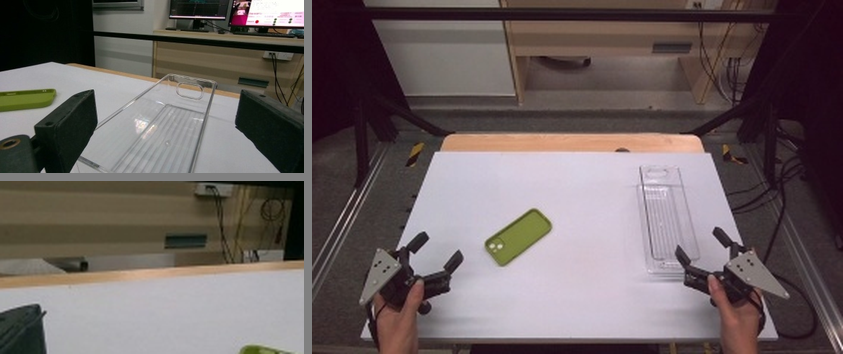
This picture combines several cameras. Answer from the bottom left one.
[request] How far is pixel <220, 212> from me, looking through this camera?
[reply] Roughly 172.0cm.
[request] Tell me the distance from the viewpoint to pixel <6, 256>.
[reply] Roughly 144.6cm.
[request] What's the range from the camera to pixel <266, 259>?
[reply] Roughly 188.0cm.
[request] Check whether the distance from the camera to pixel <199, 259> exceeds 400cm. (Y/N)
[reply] N.
